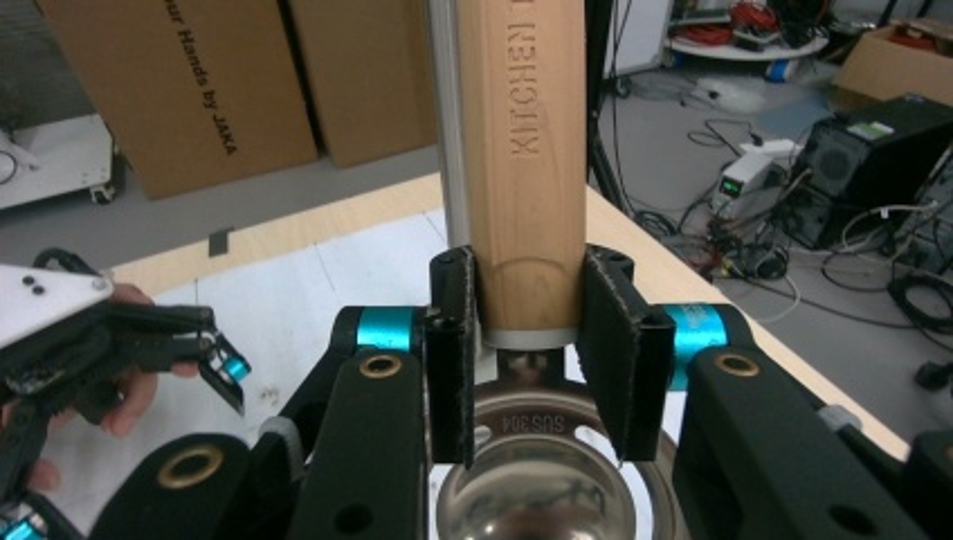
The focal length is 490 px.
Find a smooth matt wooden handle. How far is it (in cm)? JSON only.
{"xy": [520, 34], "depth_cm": 9.0}
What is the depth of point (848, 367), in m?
1.180
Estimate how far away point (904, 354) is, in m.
1.196
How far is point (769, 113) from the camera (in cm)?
217.4
